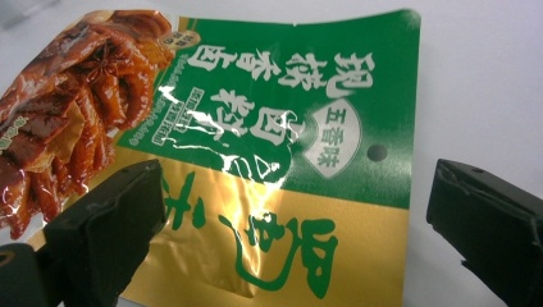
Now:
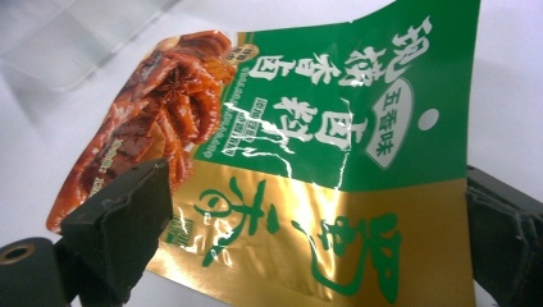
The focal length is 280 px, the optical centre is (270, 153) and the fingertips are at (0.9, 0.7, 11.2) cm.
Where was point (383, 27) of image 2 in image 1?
[325, 41]
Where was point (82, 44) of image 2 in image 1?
out of view
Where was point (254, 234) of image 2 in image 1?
[178, 229]
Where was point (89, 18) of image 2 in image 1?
out of view
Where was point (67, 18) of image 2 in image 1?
out of view
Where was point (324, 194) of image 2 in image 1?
[255, 189]
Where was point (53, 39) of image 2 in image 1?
out of view
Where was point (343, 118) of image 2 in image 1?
[279, 115]
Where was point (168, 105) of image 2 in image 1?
[91, 84]
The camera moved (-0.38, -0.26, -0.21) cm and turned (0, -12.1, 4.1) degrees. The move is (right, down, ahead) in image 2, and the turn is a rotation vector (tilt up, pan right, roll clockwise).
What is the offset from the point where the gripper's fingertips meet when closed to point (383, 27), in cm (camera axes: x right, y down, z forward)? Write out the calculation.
Match in image 1: (325, 41)
Lens distortion: small
Corrected for the turn = (325, 41) rotated by (0, 12.1, -4.1) degrees = (381, 28)
Shift in x = 381 - 383 = -2 px, too small to triangulate
Depth by eye ≈ 13.9 cm
Right of the camera = (x - centre x) * depth / focal length = (383 - 270) * 13.9 / 280 = 5.6 cm
Down from the camera = (y - centre y) * depth / focal length = (27 - 153) * 13.9 / 280 = -6.3 cm
Offset = (right, down, depth) - fingertips = (5.6, -6.3, 13.9) - (0.9, 0.7, 11.2) = (4.7, -7.0, 2.7) cm
Is that point where the fingertips would close? no
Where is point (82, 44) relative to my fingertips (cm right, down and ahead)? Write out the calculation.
Match in image 1: out of view, so can't triangulate
Depth by eye ≈ 22.1 cm
Right of the camera ≈ -15.1 cm
Down from the camera ≈ -8.7 cm
Offset = (right, down, depth) - fingertips = (-15.1, -8.7, 22.1) - (0.9, 0.7, 11.2) = (-16.0, -9.4, 10.9) cm
Is that point where the fingertips would close? no
